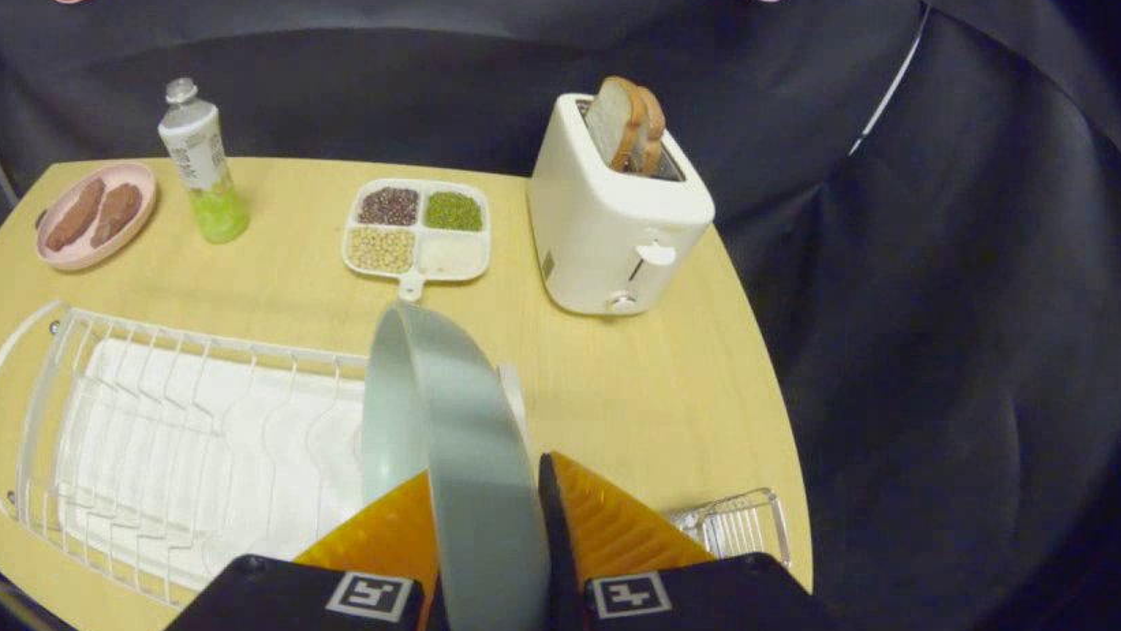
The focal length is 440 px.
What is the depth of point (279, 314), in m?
0.389
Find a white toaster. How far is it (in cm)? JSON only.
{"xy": [620, 221], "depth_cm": 35.7}
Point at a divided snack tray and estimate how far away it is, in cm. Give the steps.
Position in the image: (449, 249)
Opposite edges: (343, 235), (490, 245)
Size in pixels = √((490 - 343)² + (245 - 235)²) = 147 px
Real size ≈ 16.3 cm
Depth = focal length · real size / size in pixels = 440 · 16.3 / 147 = 48.8 cm
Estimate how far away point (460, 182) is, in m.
0.571
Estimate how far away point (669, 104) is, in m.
0.601
